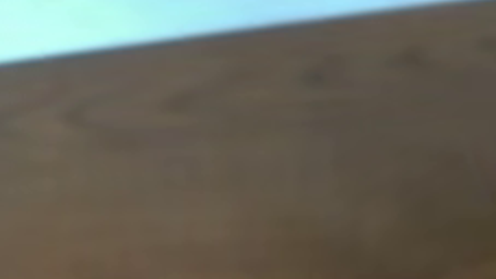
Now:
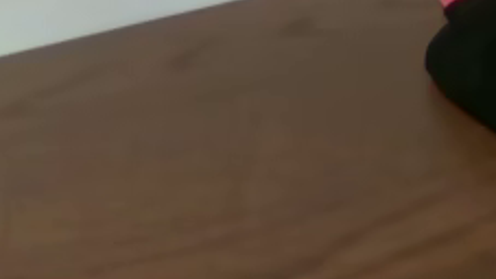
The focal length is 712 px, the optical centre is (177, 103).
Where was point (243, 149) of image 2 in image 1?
[362, 177]
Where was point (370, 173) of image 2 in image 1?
[456, 218]
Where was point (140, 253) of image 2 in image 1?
[287, 259]
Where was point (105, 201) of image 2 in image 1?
[259, 208]
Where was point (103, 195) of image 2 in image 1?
[256, 201]
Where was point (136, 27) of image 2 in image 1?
[274, 26]
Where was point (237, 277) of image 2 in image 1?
out of view
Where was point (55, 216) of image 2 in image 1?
[222, 215]
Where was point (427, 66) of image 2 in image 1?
out of view
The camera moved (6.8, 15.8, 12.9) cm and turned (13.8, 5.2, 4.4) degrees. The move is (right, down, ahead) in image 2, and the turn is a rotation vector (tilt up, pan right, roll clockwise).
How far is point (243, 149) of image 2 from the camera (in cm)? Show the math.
Same point in image 1: (362, 177)
Lens distortion: small
Corrected for the turn = (362, 177) rotated by (-13.8, -5.2, -4.4) degrees = (314, 342)
Parallax in y = 342 - 149 = 193 px
Pixels from centre = 342 - 103 = 239 px
Depth = (focal length · move down - pixels from centre · move ahead) / parallax = (712 · 15.8 - 239 · 12.9) / 193 = (11249.6 - 3083.1) / 193 = 8166.5 / 193 = 42.3 cm
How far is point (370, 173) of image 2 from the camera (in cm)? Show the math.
Same point in image 1: (456, 218)
Lens distortion: small
Corrected for the turn = (456, 218) rotated by (-13.8, -5.2, -4.4) degrees = (414, 377)
Parallax in y = 377 - 173 = 204 px
Pixels from centre = 377 - 103 = 274 px
Depth = (focal length · move down - pixels from centre · move ahead) / parallax = (712 · 15.8 - 274 · 12.9) / 204 = (11249.6 - 3534.6) / 204 = 7715 / 204 = 37.8 cm
